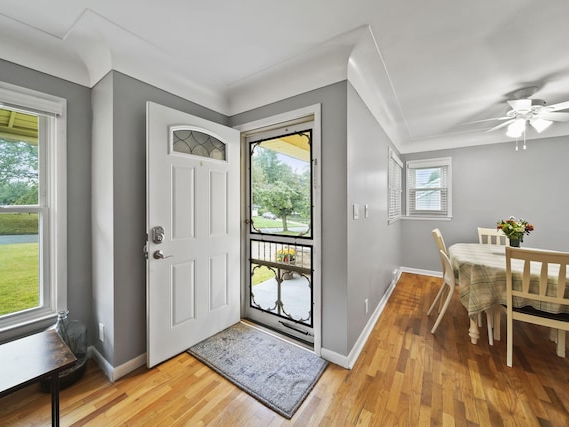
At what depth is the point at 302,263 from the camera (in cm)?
233

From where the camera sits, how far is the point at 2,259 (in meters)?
1.62

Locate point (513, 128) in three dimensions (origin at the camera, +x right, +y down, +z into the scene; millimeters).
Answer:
(2524, -941, 2717)

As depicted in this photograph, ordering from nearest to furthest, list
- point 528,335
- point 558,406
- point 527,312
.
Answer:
point 558,406, point 527,312, point 528,335

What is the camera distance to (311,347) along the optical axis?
214 cm

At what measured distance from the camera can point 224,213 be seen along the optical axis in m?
2.33

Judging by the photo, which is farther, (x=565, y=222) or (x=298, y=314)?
(x=565, y=222)

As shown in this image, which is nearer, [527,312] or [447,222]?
[527,312]

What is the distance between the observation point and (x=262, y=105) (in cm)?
230

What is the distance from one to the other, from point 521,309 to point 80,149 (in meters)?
3.82

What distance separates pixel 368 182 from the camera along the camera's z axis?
96.5 inches

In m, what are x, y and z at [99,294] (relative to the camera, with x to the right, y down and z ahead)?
(-1.45, 0.63, 1.82)

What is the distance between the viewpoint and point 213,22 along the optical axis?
1499 mm

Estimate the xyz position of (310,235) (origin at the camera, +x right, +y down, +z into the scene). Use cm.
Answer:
(24, 21, 225)

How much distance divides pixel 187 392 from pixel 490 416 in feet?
6.28

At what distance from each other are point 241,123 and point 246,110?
5.4 inches

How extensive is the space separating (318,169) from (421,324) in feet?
6.88

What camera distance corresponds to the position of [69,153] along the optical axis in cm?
179

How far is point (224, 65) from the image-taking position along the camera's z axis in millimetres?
1971

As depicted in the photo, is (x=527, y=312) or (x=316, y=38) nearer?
(x=316, y=38)

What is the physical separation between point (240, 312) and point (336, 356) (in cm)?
111

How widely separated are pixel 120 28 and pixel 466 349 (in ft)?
12.2

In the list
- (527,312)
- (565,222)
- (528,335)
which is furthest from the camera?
(565,222)
